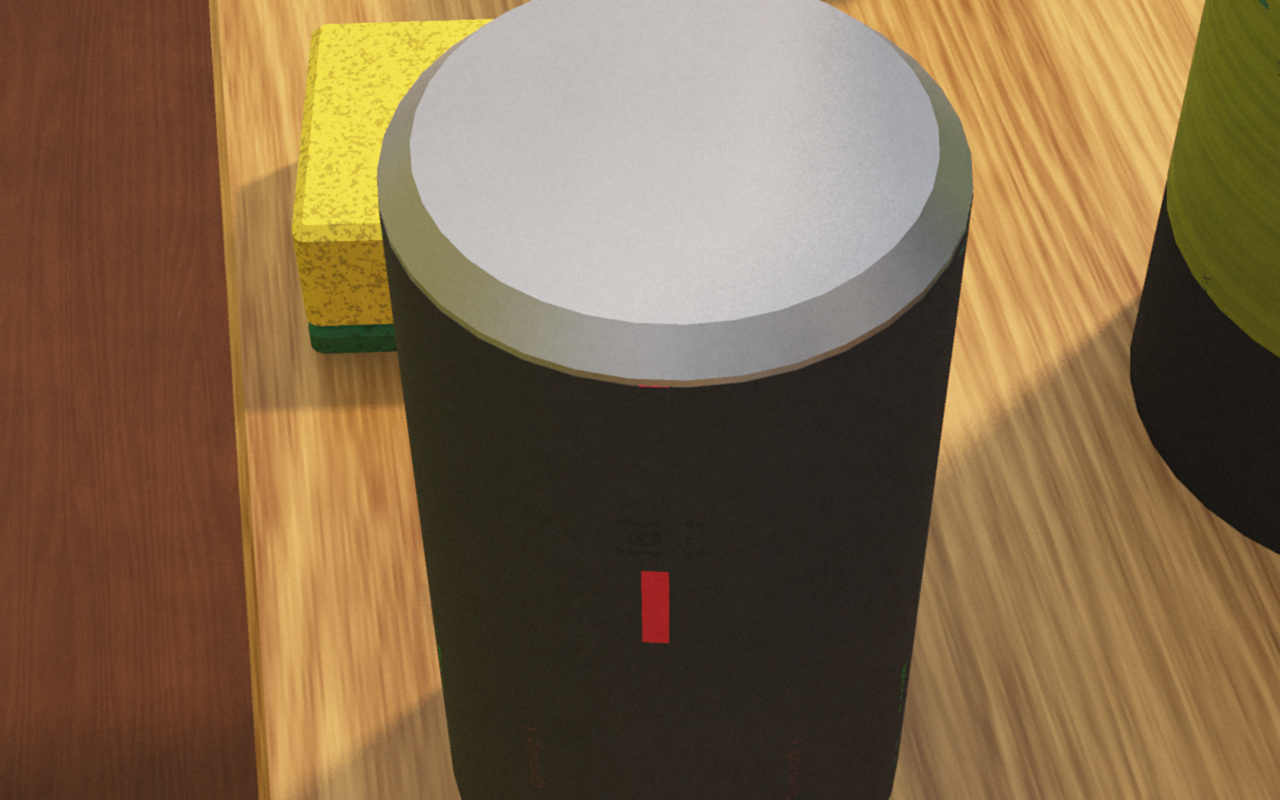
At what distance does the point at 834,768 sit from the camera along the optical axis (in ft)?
0.964

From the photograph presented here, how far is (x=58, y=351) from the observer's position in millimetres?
1459

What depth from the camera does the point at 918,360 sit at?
0.244 m

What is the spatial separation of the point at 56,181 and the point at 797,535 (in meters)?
1.395

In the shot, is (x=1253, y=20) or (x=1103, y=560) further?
(x=1103, y=560)

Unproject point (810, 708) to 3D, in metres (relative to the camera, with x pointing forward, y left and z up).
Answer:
(0.279, -0.021, -0.038)

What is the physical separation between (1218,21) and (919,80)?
90mm

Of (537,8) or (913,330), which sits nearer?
(913,330)

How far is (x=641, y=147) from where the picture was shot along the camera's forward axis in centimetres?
24.5

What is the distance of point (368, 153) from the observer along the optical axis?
38.3 centimetres

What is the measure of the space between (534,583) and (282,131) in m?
0.196

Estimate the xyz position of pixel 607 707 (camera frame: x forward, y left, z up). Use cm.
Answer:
(27.3, 0.4, -3.7)

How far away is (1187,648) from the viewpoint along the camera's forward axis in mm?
349

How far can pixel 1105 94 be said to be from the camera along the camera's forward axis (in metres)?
0.437

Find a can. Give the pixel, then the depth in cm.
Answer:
(675, 390), 22.9 cm

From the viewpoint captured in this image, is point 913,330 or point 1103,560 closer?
point 913,330

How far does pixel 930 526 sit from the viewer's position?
1.200 feet

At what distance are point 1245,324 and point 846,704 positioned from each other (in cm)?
9.8
